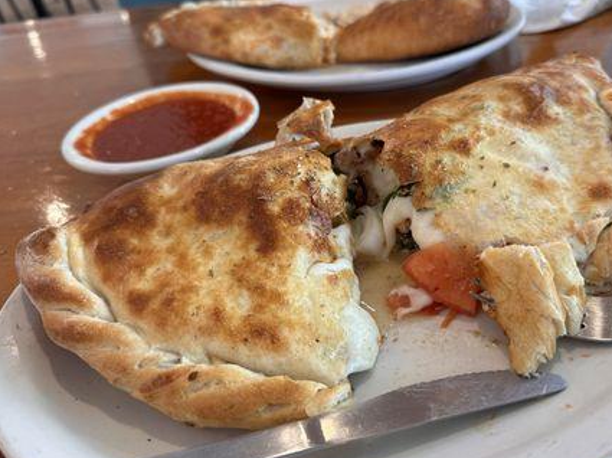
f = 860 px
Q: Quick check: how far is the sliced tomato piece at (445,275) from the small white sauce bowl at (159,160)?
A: 19.5 cm
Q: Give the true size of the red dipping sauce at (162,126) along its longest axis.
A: 11.5 cm
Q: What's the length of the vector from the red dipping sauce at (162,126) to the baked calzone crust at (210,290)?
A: 20.7 cm
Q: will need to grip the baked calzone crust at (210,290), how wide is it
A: 15.0 cm
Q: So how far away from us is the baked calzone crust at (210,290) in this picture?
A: 37.4 cm
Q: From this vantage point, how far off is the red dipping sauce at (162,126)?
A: 54.9 cm
